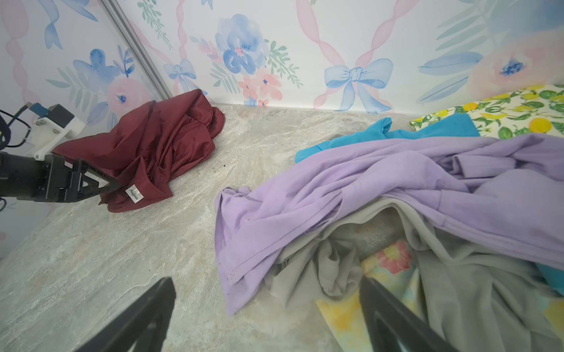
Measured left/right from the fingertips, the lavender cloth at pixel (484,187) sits 22.7 cm right.
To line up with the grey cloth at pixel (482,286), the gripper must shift right.
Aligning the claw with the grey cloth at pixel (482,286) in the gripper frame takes 22.6 cm right and 10.1 cm down.
